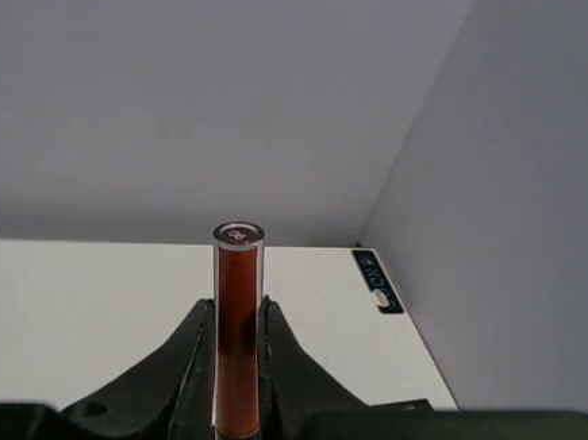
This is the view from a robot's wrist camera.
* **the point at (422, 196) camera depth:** 63.8 centimetres.
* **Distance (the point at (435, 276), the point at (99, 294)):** 36.9 centimetres.
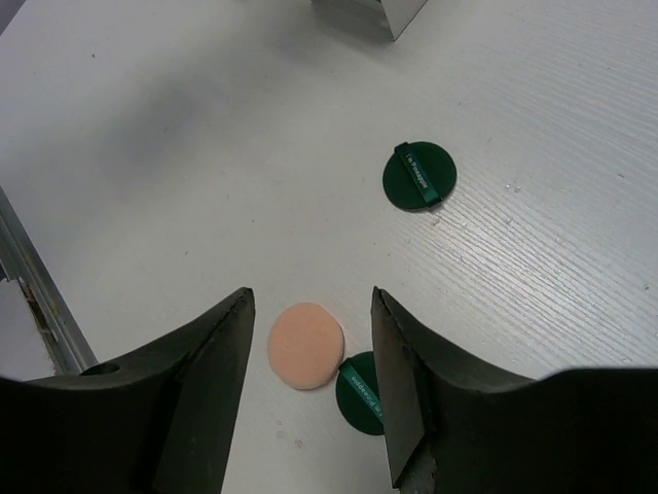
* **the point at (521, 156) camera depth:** 26.8 centimetres.
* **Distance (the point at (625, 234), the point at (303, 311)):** 21.0 centimetres.
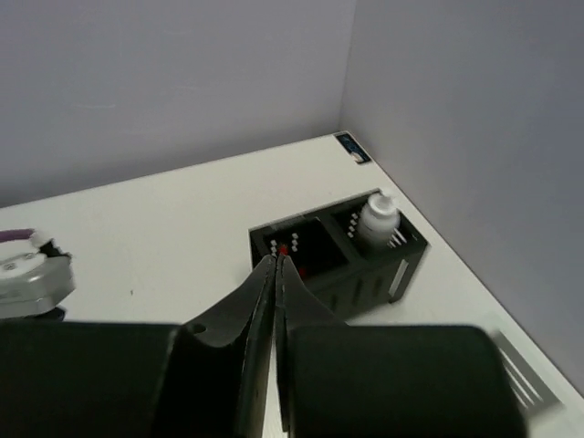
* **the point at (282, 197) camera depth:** 65.3 centimetres.
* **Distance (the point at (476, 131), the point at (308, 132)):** 40.4 centimetres.
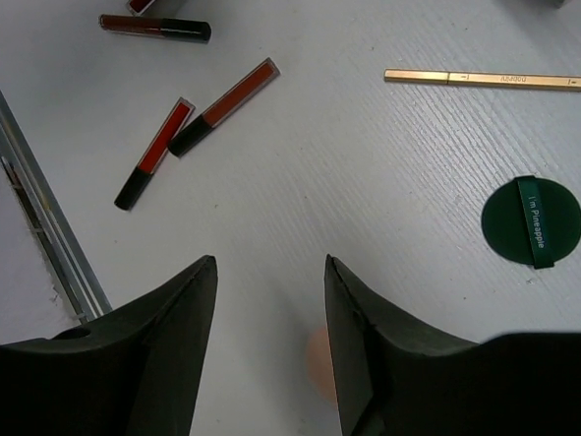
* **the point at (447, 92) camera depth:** 24.7 centimetres.
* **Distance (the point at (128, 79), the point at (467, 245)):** 29.6 centimetres.
